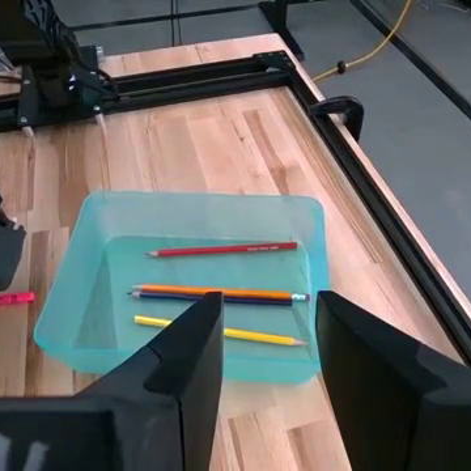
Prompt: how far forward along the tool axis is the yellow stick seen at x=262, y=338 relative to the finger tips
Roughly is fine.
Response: around 10 in

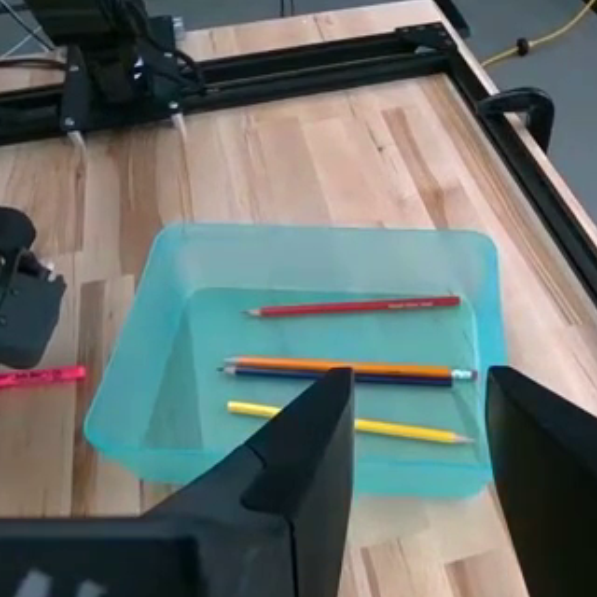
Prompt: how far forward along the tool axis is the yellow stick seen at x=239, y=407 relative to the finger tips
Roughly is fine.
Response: around 11 in

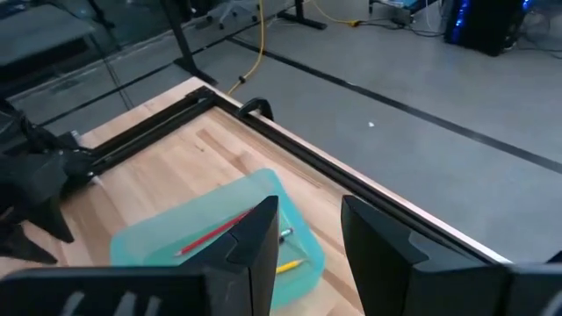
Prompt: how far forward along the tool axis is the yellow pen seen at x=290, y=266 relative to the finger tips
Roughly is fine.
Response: around 9 in

